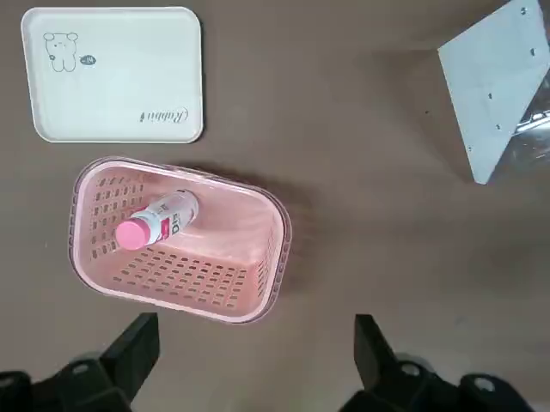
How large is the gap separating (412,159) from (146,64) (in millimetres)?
489

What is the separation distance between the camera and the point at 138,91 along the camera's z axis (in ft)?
1.898

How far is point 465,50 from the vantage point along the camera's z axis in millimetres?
471

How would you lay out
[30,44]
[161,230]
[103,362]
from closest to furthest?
[103,362] → [161,230] → [30,44]

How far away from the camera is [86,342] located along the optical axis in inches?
26.90

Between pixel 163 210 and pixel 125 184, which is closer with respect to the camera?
pixel 163 210

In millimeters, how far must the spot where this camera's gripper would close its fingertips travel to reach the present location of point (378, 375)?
65

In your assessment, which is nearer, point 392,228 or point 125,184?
point 125,184

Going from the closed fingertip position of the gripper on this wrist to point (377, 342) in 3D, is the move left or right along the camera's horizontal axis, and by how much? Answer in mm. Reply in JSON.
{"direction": "right", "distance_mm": 43}

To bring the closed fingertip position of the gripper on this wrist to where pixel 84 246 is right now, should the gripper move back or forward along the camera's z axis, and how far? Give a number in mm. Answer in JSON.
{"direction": "forward", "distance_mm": 313}

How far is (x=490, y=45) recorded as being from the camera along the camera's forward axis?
41.8 cm

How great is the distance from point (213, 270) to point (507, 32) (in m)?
0.534

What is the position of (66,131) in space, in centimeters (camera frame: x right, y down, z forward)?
(-38.0, -14.3, 59.9)

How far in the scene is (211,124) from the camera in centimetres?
58.7

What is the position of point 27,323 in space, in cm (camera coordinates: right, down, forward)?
(-51.4, 23.2, 68.2)

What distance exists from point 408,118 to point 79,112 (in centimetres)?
57.9

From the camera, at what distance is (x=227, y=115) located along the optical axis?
0.583 m

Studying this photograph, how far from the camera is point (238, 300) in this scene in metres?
0.508

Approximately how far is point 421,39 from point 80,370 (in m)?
0.629

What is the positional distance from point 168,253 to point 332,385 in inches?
16.64

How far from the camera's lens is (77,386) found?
0.291 ft

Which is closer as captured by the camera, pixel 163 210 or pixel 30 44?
pixel 163 210

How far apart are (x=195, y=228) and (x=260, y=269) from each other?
0.479 ft

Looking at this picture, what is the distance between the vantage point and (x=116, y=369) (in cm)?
10.7

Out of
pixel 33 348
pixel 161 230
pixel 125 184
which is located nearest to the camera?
pixel 161 230

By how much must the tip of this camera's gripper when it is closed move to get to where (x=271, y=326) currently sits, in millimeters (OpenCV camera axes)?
(-2, 178, 499)

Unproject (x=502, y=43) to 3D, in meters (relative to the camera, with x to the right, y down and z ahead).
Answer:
(0.271, -0.201, 0.396)
